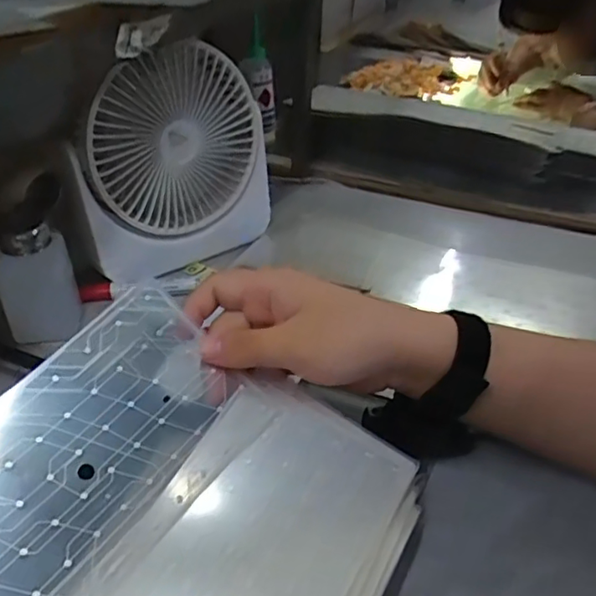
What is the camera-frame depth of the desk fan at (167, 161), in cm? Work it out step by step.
Edge pixels: (164, 46), (164, 275)
Physical size parallel to the image plane ≈ 21.2 cm
Apparent size = 275 - 46 = 229 px
Focal length ≈ 590 px
Depth = focal length · physical size / apparent size = 590 · 21.2 / 229 = 54.6 cm
